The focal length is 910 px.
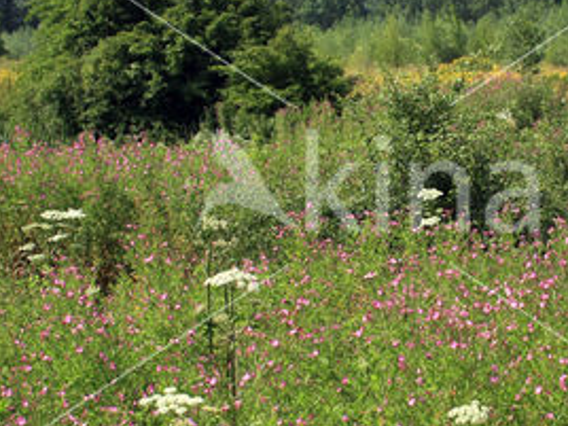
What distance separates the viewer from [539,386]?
338 centimetres

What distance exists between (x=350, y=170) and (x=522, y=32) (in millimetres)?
13376

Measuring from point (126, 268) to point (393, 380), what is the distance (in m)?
3.56

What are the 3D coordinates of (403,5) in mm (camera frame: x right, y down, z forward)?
(6730, -11675, 50400)

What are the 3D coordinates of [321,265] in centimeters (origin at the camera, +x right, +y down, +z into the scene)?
(23, 32, 547)

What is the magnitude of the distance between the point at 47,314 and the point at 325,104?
267 inches

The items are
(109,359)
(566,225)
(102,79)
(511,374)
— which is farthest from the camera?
(102,79)

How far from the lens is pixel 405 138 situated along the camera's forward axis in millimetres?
7152

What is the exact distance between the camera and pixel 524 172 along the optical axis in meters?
6.97

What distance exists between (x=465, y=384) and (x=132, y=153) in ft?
17.8

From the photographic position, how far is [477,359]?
365 cm

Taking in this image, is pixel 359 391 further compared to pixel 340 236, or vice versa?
pixel 340 236

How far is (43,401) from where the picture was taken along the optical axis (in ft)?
12.1

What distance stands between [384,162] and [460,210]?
75 cm

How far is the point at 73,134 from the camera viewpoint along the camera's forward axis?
13.1m

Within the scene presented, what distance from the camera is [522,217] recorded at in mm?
6527

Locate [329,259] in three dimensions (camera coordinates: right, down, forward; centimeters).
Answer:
(28, 28, 551)

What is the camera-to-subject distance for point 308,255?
5.77 meters

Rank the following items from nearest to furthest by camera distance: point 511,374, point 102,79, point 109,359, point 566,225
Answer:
point 511,374, point 109,359, point 566,225, point 102,79

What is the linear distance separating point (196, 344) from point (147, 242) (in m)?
1.91

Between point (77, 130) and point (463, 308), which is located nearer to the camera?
point (463, 308)

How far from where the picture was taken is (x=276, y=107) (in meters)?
12.3

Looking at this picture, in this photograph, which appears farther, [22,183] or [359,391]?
[22,183]
